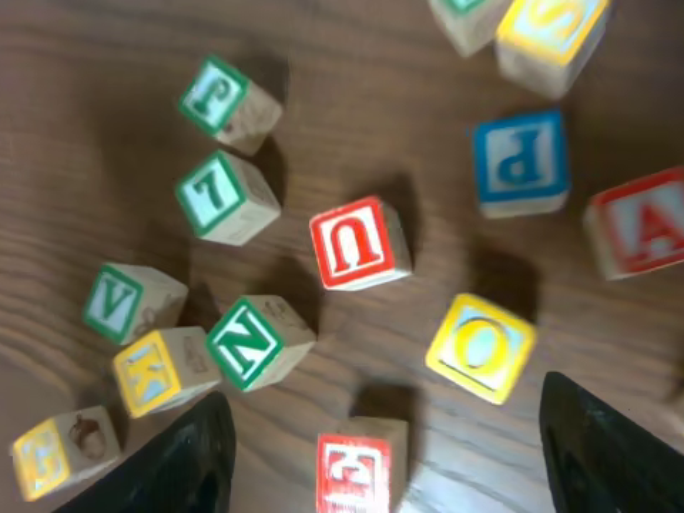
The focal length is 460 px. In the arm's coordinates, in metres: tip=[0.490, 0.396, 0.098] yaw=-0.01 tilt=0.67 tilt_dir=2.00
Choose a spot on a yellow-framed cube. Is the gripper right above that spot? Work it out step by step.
Yellow-framed cube: pixel (483, 344)
Going straight down, the gripper lands at: (453, 377)
Offset right in the image ~ 0.016 m
Offset up in the image ~ 0.014 m
Image right, in the arm's axes = (cos(yaw), sin(yaw)) = (cos(-0.01), sin(-0.01)) = (1.000, -0.010)
Image up, in the arm's axes = (-sin(yaw), cos(yaw)) = (0.010, 1.000)
Move = offset right * image right + offset up * image up = 0.016 * (1.000, -0.010) + 0.014 * (0.010, 1.000) = (0.016, 0.014) m
Target = tip + move = (0.490, 0.396) + (0.016, 0.014) = (0.506, 0.410) m
Distance to move = sqrt(0.016**2 + 0.014**2) = 0.021 m
Lined up (within 0.02 m)? 0.021 >= 0.02, so no
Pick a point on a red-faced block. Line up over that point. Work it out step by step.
Red-faced block: pixel (651, 221)
Going straight down, the gripper lands at: (453, 377)
Offset right in the image ~ 0.070 m
Offset up in the image ~ 0.054 m
Image right, in the arm's axes = (cos(yaw), sin(yaw)) = (cos(-0.01), sin(-0.01)) = (1.000, -0.010)
Image up, in the arm's axes = (-sin(yaw), cos(yaw)) = (0.010, 1.000)
Move = offset right * image right + offset up * image up = 0.070 * (1.000, -0.010) + 0.054 * (0.010, 1.000) = (0.071, 0.053) m
Target = tip + move = (0.490, 0.396) + (0.071, 0.053) = (0.561, 0.449) m
Distance to move = sqrt(0.071**2 + 0.053**2) = 0.089 m
Lined up before the move (within 0.02 m)? 0.089 >= 0.02, so no
